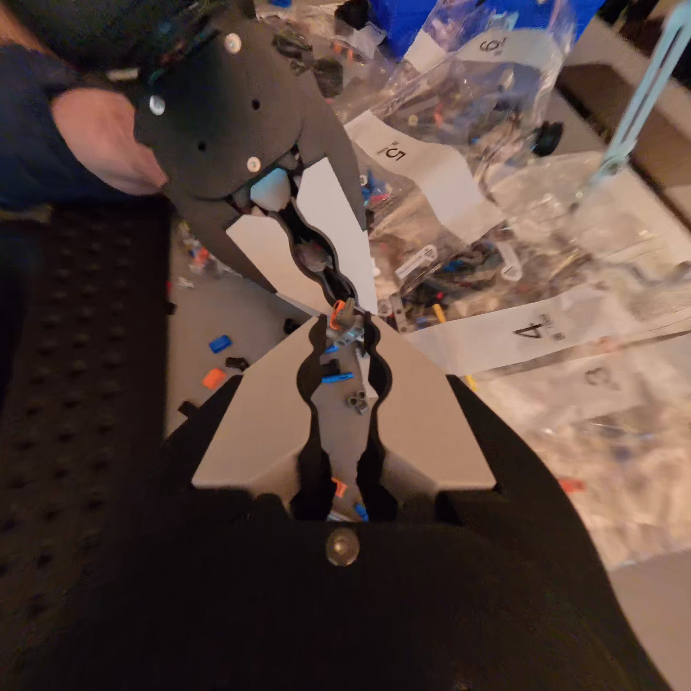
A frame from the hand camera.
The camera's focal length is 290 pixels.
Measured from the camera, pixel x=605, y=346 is 19.7 centimetres away.
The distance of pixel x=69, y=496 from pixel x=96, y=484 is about 1.5 centimetres.
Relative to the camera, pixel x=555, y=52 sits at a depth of 30.8 centimetres.
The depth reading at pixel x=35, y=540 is 16.0 centimetres.
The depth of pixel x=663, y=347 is 22.1 centimetres.
